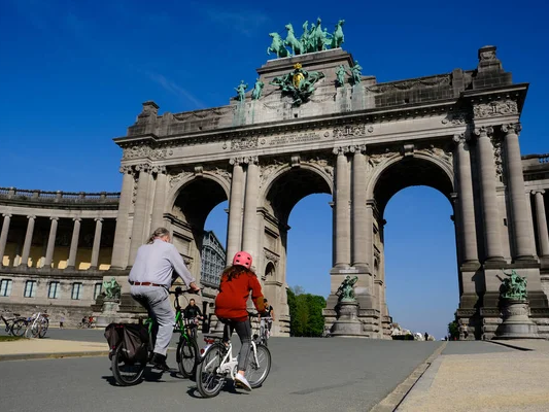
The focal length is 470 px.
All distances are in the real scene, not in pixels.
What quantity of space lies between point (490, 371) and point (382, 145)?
1085 inches

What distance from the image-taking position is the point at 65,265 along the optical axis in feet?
183

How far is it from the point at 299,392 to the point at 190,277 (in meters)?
2.25

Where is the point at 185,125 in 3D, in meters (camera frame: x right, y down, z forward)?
(-7.77, -7.09, 41.38)

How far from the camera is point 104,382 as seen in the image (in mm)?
6951

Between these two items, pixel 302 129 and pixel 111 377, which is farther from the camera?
pixel 302 129

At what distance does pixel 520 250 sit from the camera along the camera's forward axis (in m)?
29.0

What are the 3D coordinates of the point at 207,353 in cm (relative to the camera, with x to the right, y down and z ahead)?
(-85, 187, 599)

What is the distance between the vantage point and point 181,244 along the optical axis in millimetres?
42995

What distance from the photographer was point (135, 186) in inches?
1626

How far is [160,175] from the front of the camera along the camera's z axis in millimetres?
41319

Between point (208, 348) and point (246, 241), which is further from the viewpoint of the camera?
point (246, 241)

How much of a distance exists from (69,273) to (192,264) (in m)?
15.7

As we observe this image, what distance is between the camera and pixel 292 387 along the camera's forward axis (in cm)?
709

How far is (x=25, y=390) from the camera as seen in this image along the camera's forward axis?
5986 millimetres

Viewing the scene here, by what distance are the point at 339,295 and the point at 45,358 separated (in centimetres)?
2323

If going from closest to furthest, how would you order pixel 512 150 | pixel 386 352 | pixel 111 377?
pixel 111 377 < pixel 386 352 < pixel 512 150

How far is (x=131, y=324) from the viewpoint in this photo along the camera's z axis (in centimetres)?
650

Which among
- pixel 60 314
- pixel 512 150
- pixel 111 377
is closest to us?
pixel 111 377

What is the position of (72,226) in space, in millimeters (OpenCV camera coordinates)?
(-24052, 2387, 56088)

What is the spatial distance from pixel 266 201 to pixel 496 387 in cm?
3231

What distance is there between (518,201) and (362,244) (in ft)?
33.1
